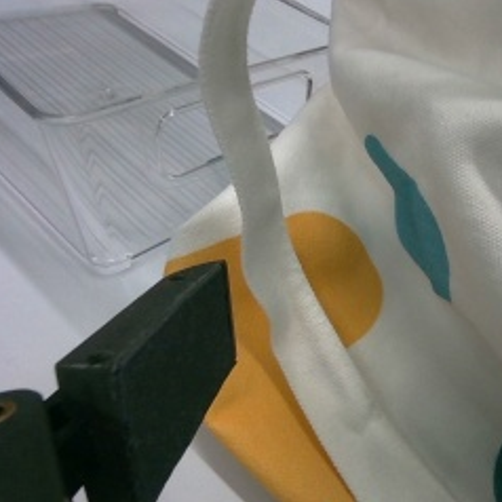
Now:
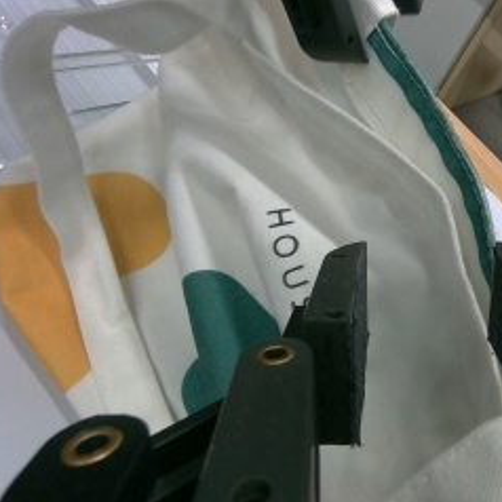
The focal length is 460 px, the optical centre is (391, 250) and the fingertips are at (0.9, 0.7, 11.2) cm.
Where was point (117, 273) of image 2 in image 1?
[344, 349]
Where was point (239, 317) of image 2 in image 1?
out of view
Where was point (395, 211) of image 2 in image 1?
out of view
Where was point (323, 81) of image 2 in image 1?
out of view
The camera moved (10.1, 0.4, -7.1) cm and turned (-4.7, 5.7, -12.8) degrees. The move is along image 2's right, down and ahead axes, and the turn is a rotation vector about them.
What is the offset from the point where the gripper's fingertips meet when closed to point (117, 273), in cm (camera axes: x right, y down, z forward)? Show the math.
Match in image 1: (344, 349)
Lens distortion: small
Corrected for the turn = (344, 349) rotated by (4.7, -5.7, 12.8) degrees = (282, 294)
Shift in x = 282 − 117 = 165 px
Pixels from centre = 282 − 391 = -109 px
Depth = (focal length × move right − pixels from centre × move ahead) / shift = (460 × 10.1 − (-109) × (-7.1)) / 165 = (4646 − 773.9) / 165 = 3872.1 / 165 = 23.5 cm
Right of the camera = (x − centre x) × depth / focal length = (117 − 391) × 23.5 / 460 = -14.0 cm
Down from the camera = (y − centre y) × depth / focal length = (273 − 250) × 23.5 / 460 = 1.2 cm
Offset = (right, down, depth) − fingertips = (-14.0, 1.2, 23.5) − (0.9, 0.7, 11.2) = (-14.9, 0.5, 12.3) cm
Is that point where the fingertips would close? no
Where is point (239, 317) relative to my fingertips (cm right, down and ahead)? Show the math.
Match in image 1: out of view, so can't triangulate
Depth ≈ 18.5 cm
Right of the camera = (x − centre x) × depth / focal length = (239 − 391) × 18.5 / 460 = -6.1 cm
Down from the camera = (y − centre y) × depth / focal length = (317 − 250) × 18.5 / 460 = 2.7 cm
Offset = (right, down, depth) − fingertips = (-6.1, 2.7, 18.5) − (0.9, 0.7, 11.2) = (-7.0, 2.0, 7.3) cm
Is that point where the fingertips would close? no
